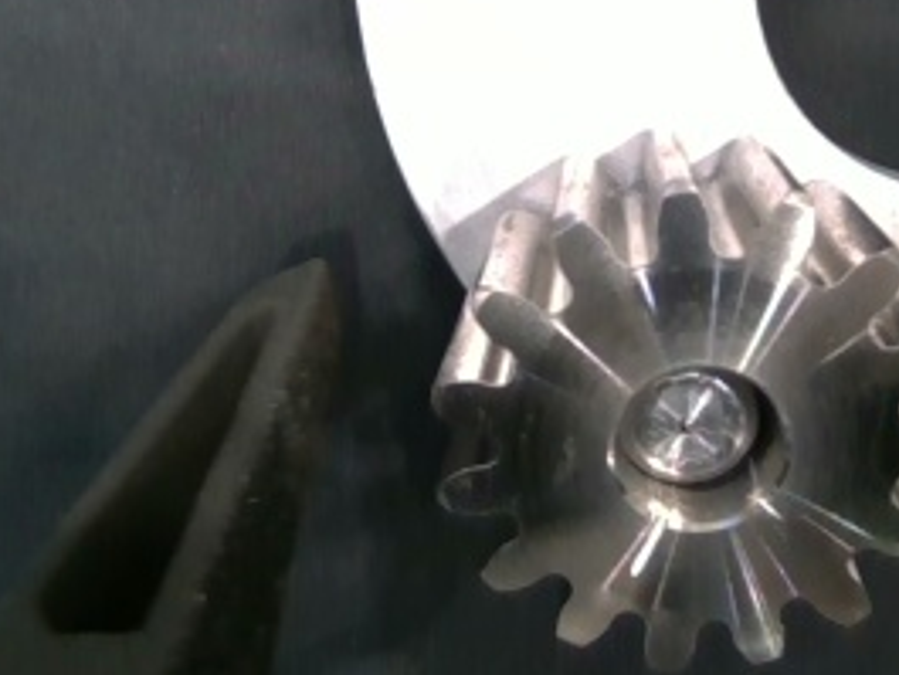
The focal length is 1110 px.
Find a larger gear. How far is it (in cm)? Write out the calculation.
Location: (697, 361)
Edge pixels: (627, 612), (793, 182)
Size in the image = √((793 - 627)² + (612 - 182)²) = 461 px
Real size ≈ 4.5 cm
Distance from the camera = focal length · real size / size in the image = 1110 · 4.5 / 461 = 10.8 cm
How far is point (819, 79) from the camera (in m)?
0.127
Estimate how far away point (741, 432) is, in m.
0.106
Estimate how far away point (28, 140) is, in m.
0.137
